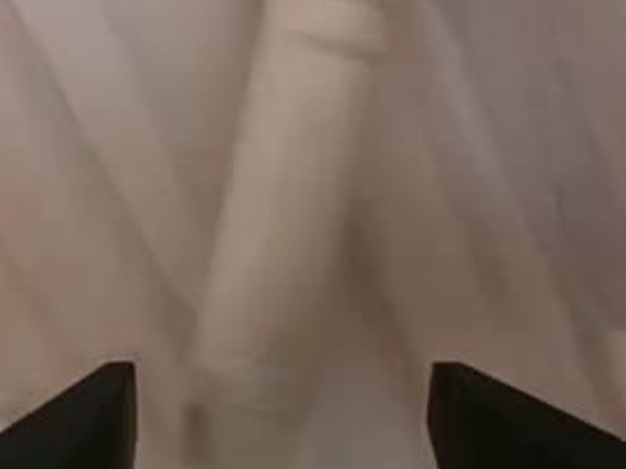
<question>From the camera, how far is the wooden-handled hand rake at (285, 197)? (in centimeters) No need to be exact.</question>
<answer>10</answer>
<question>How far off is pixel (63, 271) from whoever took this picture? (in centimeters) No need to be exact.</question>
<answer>12</answer>
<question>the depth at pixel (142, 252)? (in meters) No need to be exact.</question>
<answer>0.12</answer>
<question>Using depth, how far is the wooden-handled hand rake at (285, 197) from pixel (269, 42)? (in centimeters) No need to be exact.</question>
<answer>2</answer>
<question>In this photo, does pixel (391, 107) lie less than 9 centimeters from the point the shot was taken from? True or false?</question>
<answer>false</answer>
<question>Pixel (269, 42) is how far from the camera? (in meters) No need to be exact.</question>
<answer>0.10</answer>
